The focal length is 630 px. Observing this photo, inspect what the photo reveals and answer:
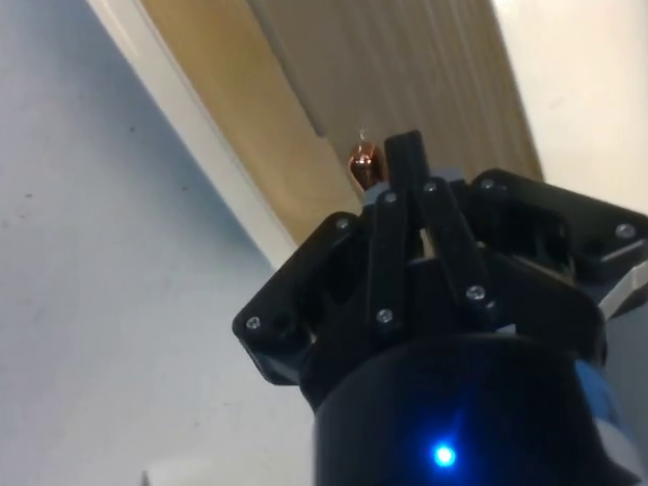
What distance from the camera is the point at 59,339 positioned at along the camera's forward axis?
1.724 feet

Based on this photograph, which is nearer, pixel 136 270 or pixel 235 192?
pixel 235 192

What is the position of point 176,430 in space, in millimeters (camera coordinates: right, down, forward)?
(-143, 181, 612)

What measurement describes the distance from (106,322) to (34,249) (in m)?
0.087

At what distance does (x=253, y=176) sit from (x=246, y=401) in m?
0.328

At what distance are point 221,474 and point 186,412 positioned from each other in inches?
3.87

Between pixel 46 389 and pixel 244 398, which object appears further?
pixel 244 398

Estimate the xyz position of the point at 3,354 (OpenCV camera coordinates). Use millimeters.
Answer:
(-259, 91, 517)

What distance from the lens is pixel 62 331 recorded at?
1.717ft

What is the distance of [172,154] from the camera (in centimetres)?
47.9

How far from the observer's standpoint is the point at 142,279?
52.3 centimetres

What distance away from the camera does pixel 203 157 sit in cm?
34.0

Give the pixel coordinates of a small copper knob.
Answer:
(361,163)

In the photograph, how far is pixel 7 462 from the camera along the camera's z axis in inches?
22.44

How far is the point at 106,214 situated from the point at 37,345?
0.131 meters

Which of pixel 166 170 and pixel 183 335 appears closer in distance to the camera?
pixel 166 170

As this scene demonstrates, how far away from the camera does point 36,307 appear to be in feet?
1.660

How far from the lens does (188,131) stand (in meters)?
0.331
